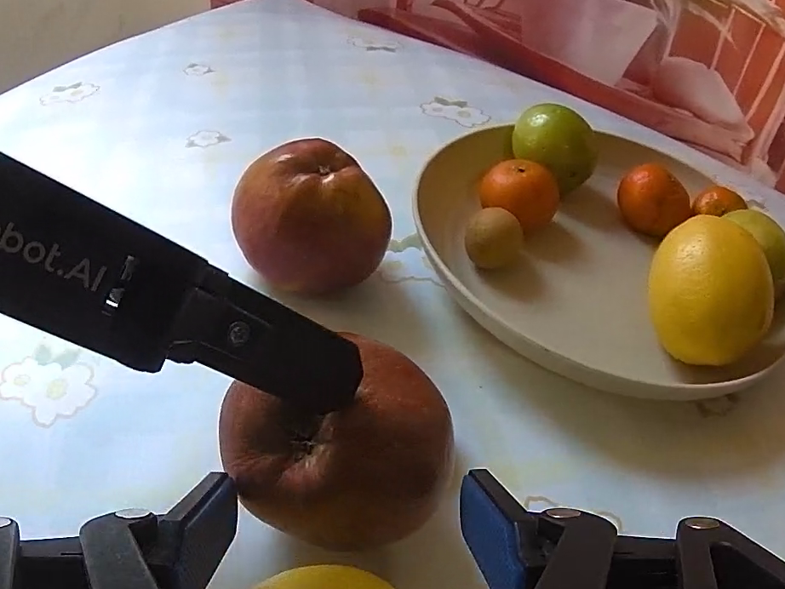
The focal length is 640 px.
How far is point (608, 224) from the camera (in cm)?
31.1
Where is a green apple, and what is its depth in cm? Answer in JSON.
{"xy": [555, 137], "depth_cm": 30.3}
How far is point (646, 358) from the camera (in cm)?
24.5
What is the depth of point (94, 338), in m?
0.085
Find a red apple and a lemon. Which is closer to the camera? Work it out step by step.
Red apple: pixel (309, 217), depth ≈ 23.7 cm
Lemon: pixel (711, 290), depth ≈ 21.4 cm
Compare the depths: 21.4 < 23.7
Closer: lemon
